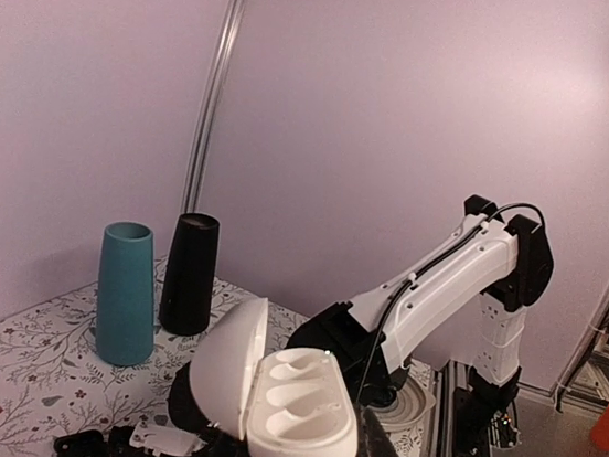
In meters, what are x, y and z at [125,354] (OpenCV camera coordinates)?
(-0.274, 0.192, 0.509)

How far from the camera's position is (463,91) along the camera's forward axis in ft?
2.233

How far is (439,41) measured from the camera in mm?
677

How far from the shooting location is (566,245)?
652 mm

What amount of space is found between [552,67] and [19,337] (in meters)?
1.099

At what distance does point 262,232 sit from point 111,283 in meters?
0.463

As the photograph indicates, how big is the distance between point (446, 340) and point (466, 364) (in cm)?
8.3

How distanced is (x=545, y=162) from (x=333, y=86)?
47.4cm

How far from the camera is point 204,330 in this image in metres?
0.673

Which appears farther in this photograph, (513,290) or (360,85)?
(360,85)

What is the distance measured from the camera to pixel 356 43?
29.15 inches

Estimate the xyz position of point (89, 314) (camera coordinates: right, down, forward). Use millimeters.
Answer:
(-399, 158, 610)

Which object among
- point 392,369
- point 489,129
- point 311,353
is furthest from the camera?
point 489,129

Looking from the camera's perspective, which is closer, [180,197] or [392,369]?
[392,369]

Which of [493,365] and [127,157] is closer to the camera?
[493,365]

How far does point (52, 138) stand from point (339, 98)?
57.1 cm

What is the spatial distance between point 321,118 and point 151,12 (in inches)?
16.66

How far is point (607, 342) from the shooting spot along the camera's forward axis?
1007 mm

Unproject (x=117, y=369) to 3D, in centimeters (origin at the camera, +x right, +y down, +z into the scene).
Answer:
(-29.0, 21.7, 50.7)

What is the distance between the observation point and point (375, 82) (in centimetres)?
74.2

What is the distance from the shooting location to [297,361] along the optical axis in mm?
93

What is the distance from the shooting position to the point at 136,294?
491 mm

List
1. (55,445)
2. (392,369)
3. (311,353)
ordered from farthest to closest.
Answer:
1. (55,445)
2. (392,369)
3. (311,353)
